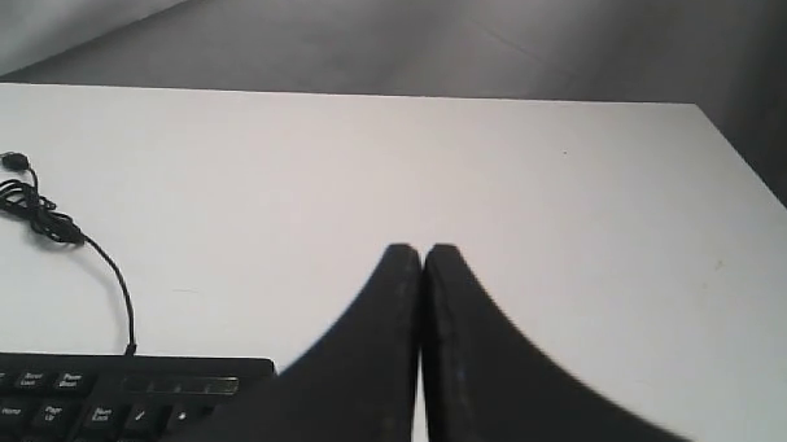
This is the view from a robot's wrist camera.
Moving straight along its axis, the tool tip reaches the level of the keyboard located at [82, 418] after 14.1 cm.
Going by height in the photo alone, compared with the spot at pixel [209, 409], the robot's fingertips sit higher.
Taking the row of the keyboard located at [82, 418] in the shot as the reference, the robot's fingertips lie above it.
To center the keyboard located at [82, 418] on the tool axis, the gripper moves 15.6 cm to the left and 15.3 cm down.
